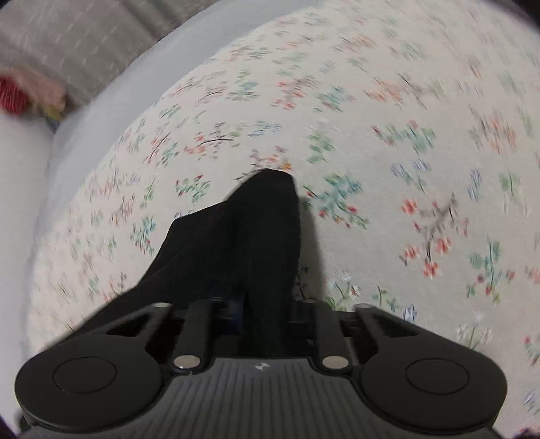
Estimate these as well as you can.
- how much behind the point at (440, 158) is the point at (63, 321)
Measure in meters. Just the number.
= 0.142
- please estimate depth for the point at (298, 32)
Measure in meters. Just the number.
= 0.267
- How far does the point at (51, 248) lie from the point of view of this shot, in meters? Just the number.
= 0.380
- Could you figure out which of the point at (414, 198) and the point at (182, 76) is farther away?
= point at (182, 76)
